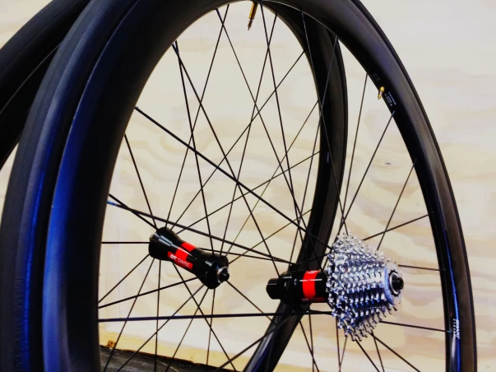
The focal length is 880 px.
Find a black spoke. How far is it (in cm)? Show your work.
Position in the image: (248, 133)
Edges: (220, 252), (275, 16)
Size in the image = √((275 - 220)² + (252 - 16)²) = 242 px
True size ≈ 25.8 cm
Depth = focal length × true size / size in the image = 880 × 25.8 / 242 = 93.8 cm
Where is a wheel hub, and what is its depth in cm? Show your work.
Position in the image: (345, 286)
Edges: (266, 285), (403, 288)
Size in the image = √((403 - 266)² + (288 - 285)²) = 137 px
True size ≈ 12.3 cm
Depth = focal length × true size / size in the image = 880 × 12.3 / 137 = 79.0 cm
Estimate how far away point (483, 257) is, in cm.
120.2
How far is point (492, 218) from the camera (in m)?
1.192
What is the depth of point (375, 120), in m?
1.239
